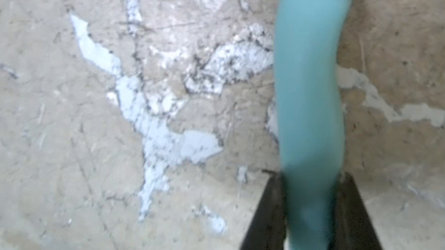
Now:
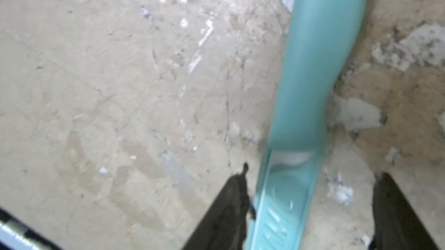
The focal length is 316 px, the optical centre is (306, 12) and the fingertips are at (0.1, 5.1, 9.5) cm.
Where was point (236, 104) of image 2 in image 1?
[89, 168]
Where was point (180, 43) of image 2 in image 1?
[21, 126]
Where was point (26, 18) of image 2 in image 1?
out of view
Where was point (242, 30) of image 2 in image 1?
[70, 98]
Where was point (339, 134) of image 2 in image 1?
[189, 168]
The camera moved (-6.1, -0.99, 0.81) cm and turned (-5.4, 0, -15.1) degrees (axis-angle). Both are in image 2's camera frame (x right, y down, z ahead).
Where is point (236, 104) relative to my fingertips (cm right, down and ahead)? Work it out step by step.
Match in image 1: (89, 168)
Lens distortion: small
Without the rotation = (89, 168) rotated by (5.4, 0, 15.1) degrees = (68, 74)
Disparity in x = 68 − 236 = -168 px
Pixels from centre = 68 − 306 = -238 px
Depth = (focal length × move right − pixels from centre × move ahead) ÷ disparity = (316 × (-6.1) − (-238) × 0.81) ÷ (-168) = (-1927.6 − (-192.78)) ÷ (-168) = -1734.82 ÷ (-168) = 10.3 cm
Right of the camera ≈ -2.3 cm
Down from the camera ≈ 2.8 cm
Offset = (right, down, depth) − fingertips = (-2.3, 2.8, 10.3) − (0.1, 5.1, 9.5) = (-2.4, -2.3, 0.8) cm
Would the fingertips close on that exact spot? no
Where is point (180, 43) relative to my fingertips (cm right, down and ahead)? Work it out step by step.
Match in image 1: (21, 126)
Lens distortion: small
Without the rotation = (21, 126) rotated by (5.4, 0, 15.1) degrees = (10, 18)
Disparity in x = 10 − 180 = -170 px
Pixels from centre = 10 − 306 = -296 px
Depth = (focal length × move right − pixels from centre × move ahead) ÷ disparity = (316 × (-6.1) − (-296) × 0.81) ÷ (-170) = (-1927.6 − (-239.76)) ÷ (-170) = -1687.84 ÷ (-170) = 9.9 cm
Right of the camera = (x − centre x) × depth ÷ focal length = (180 − 306) × 9.9 ÷ 316 = -3.9 cm
Down from the camera = (y − centre y) × depth ÷ focal length = (43 − 12) × 9.9 ÷ 316 = 1.0 cm
Offset = (right, down, depth) − fingertips = (-3.9, 1.0, 9.9) − (0.1, 5.1, 9.5) = (-4.0, -4.1, 0.4) cm
Would the fingertips close on that exact spot? no
